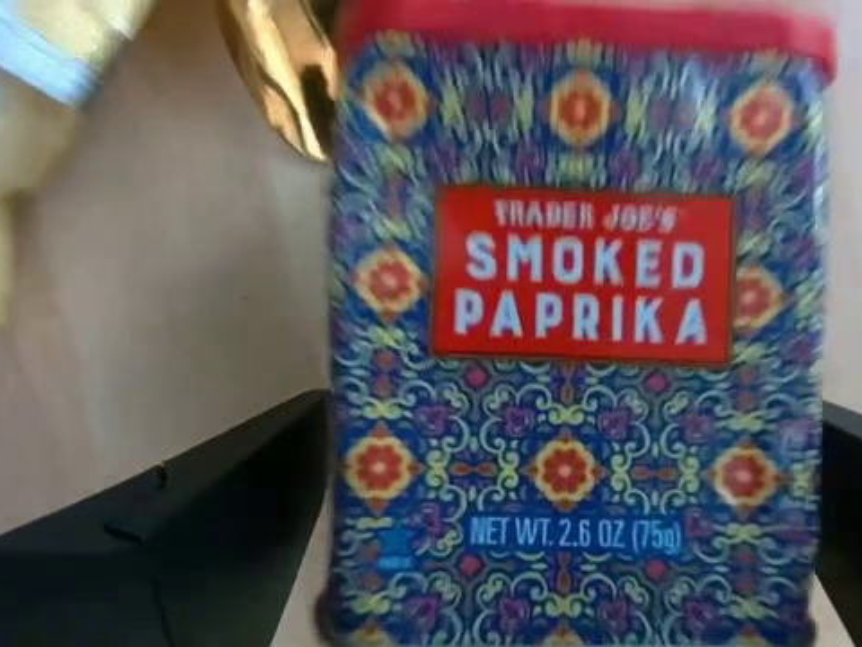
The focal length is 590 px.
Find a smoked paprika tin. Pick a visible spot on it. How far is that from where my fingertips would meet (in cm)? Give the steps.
Where the fingertips would meet: pixel (561, 420), depth ≈ 10.9 cm
Smoked paprika tin: pixel (577, 308), depth ≈ 6.9 cm
Ahead = object depth - fingertip depth = 6.9 - 10.9 = -4.0 cm
Right of the fingertips ≈ -0.2 cm
Down from the fingertips ≈ -2.0 cm
Distance = √(ahead² + right² + down²) = √((-4.0)² + (-0.2)² + (-2.0)²) = 4.5 cm
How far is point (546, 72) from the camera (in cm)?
6.9
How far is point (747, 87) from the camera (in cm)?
6.9
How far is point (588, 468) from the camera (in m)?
0.069
